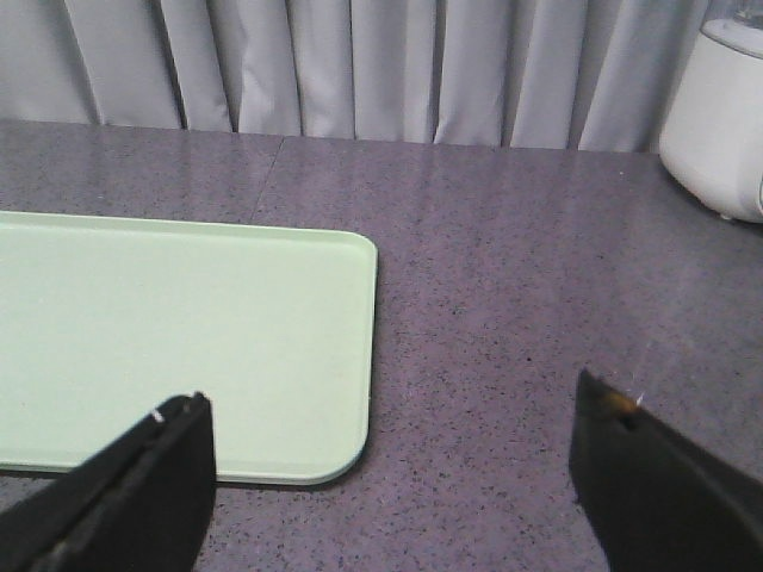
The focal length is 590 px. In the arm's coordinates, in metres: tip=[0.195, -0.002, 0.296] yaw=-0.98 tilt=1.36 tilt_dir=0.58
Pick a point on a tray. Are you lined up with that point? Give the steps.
Tray: at (128, 312)
Where the gripper would land if it went straight down: below the picture
Offset right in the picture: about -0.185 m
Offset up in the picture: about 0.270 m
Picture right, in the arm's axes = (cos(yaw), sin(yaw)) = (cos(-0.98), sin(-0.98)) = (0.557, -0.830)
Picture up, in the arm's axes = (-sin(yaw), cos(yaw)) = (0.830, 0.557)
Move = offset right * picture right + offset up * picture up = -0.185 * (0.557, -0.830) + 0.270 * (0.830, 0.557) = (0.121, 0.304) m
New position = tip + move = (0.195, -0.002) + (0.121, 0.304) = (0.316, 0.302) m
Distance to move = sqrt(0.121^2 + 0.304^2) = 0.327 m
Lined up (within 0.02 m)? 0.327 >= 0.02, so no
